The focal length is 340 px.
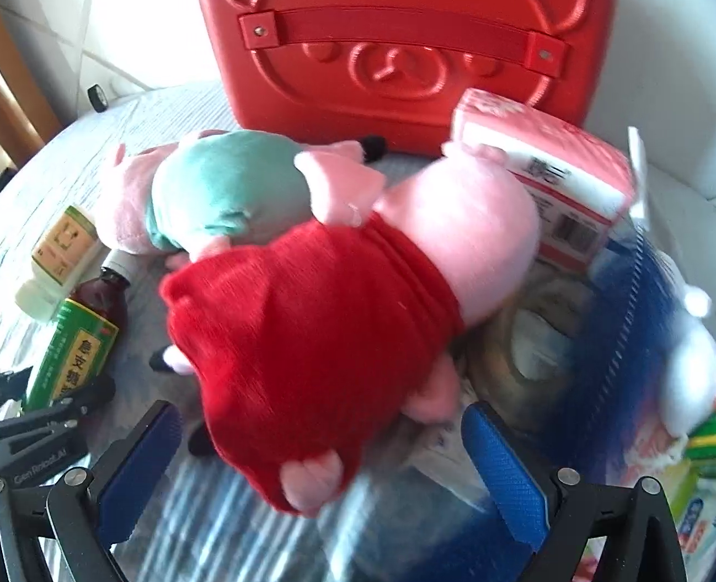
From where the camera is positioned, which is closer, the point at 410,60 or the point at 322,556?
the point at 322,556

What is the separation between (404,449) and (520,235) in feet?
0.377

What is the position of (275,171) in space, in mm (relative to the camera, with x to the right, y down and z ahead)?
(-38, -56, 150)

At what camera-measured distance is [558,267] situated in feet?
0.680

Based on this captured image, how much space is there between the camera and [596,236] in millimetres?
174

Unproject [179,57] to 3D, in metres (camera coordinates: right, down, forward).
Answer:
(-0.272, -0.378, 0.393)

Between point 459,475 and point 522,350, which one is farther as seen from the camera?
point 522,350

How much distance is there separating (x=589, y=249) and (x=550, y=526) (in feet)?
0.606

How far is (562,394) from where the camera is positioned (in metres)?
0.124

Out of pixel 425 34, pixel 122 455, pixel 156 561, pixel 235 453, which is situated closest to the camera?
pixel 122 455

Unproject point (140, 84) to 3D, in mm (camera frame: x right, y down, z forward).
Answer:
(-366, -370, 423)

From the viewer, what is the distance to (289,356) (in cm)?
10.5

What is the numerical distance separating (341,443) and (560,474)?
0.248ft

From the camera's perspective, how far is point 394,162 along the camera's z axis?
26.1 cm

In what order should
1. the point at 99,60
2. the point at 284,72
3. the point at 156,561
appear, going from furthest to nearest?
the point at 99,60, the point at 284,72, the point at 156,561

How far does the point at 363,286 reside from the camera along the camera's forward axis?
0.116m

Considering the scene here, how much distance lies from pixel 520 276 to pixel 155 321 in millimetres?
216

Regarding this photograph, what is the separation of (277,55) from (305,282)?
188mm

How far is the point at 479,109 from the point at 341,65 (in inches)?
3.89

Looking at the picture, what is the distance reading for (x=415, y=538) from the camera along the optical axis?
13.4cm

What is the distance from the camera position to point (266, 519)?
0.140m

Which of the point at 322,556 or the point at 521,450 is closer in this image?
the point at 521,450

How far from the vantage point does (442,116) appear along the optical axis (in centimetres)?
21.1
